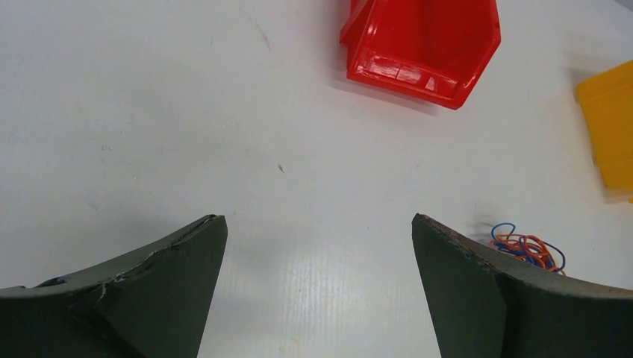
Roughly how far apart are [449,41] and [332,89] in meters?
0.131

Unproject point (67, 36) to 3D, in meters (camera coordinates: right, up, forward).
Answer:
(-0.181, 0.104, 0.236)

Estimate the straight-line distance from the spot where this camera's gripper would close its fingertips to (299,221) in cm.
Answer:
11.6

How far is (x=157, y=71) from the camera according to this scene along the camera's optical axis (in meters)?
0.252

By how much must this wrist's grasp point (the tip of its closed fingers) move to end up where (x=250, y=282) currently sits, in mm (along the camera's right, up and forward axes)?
(-49, -57, 92)

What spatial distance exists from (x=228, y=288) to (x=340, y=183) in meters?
0.123

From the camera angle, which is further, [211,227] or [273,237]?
[273,237]

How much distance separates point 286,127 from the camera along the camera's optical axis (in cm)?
27.9

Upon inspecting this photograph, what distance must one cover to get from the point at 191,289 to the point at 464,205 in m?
0.290

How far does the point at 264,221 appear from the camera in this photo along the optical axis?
0.833 ft

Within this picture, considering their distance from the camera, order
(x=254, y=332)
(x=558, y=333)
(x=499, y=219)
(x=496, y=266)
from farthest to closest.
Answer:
(x=499, y=219), (x=254, y=332), (x=496, y=266), (x=558, y=333)

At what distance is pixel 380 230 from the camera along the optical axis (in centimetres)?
28.9

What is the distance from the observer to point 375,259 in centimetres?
28.1

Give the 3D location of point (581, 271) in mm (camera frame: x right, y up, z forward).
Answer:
(301, -104, 367)

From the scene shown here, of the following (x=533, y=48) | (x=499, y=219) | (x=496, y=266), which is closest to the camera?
(x=496, y=266)

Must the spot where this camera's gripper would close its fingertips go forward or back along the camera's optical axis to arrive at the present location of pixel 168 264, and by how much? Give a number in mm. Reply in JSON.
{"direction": "back", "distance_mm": 53}

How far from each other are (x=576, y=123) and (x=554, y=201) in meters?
0.132

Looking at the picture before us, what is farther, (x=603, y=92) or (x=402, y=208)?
(x=603, y=92)

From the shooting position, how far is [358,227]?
0.282 metres

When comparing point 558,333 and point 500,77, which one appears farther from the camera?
point 500,77

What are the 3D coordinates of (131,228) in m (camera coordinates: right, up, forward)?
(-0.127, -0.033, 0.222)

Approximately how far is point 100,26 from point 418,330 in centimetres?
35.2

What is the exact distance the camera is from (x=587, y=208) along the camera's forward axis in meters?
0.398

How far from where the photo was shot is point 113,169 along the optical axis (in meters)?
0.227

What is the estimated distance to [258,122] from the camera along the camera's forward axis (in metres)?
0.271

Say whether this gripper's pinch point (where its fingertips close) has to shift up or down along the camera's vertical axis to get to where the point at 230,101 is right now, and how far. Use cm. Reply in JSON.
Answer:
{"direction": "up", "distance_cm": 8.3}

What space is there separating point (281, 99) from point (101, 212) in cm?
15.9
